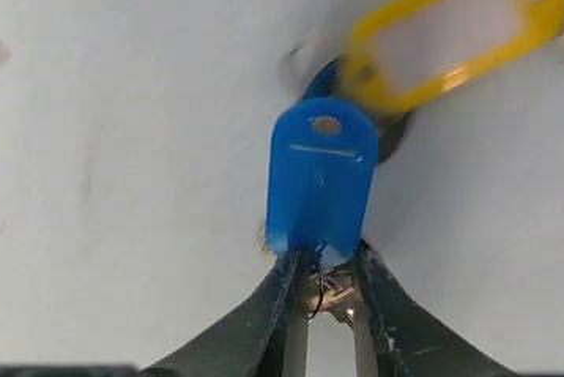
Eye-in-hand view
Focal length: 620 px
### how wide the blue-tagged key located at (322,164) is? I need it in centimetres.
~2.1 centimetres

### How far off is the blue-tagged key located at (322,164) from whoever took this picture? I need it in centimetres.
~12.9 centimetres

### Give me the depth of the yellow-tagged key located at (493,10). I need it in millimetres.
~125 millimetres

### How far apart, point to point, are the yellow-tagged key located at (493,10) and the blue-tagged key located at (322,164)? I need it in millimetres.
~47 millimetres

